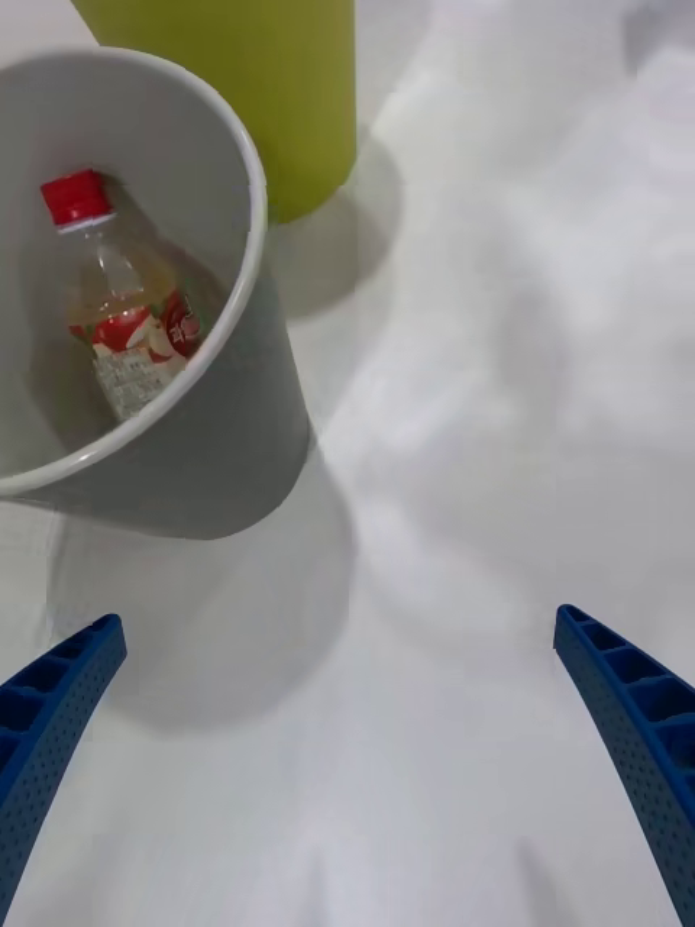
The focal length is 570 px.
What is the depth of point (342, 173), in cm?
48.2
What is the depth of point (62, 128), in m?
0.280
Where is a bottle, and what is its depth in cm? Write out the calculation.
Location: (131, 307)
Edge pixels: (66, 312), (168, 257)
Size in the image = sqrt((168 - 66)**2 + (312 - 257)**2) = 116 px
True size ~ 6.3 cm
Depth = focal length * true size / size in the image = 570 * 6.3 / 116 = 31.0 cm
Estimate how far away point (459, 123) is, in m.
0.497
